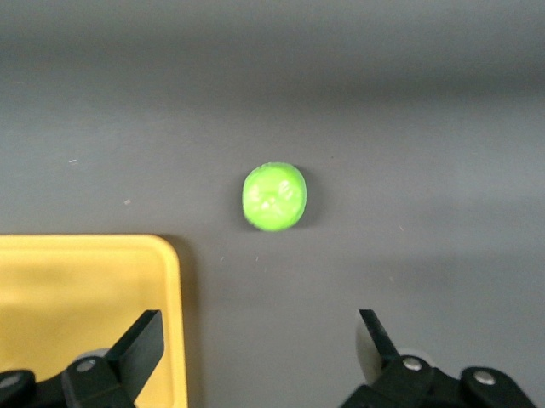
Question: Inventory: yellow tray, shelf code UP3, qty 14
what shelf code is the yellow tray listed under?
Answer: The yellow tray is listed under shelf code UP3.

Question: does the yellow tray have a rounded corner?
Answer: Yes, a rounded one.

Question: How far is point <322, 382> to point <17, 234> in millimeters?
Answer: 421 millimeters

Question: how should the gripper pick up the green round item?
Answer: Center it, then close gently on its sides.

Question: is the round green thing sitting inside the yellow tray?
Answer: No, it's out on the grey surface.

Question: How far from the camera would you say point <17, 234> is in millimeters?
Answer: 401 millimeters

